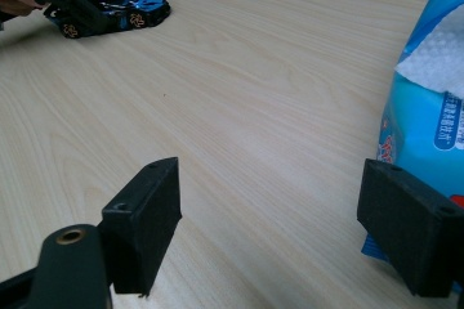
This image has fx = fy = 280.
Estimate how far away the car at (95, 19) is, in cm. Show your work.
Actual size: about 14.6 cm
Endpoints: (48, 19), (164, 19)
Size in pixels = 164 - 48 = 116 px
Distance from the camera = focal length * actual size / size in pixels = 280 * 14.6 / 116 = 35.2 cm
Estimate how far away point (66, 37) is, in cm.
37.1
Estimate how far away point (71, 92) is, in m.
0.279
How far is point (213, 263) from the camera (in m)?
0.145
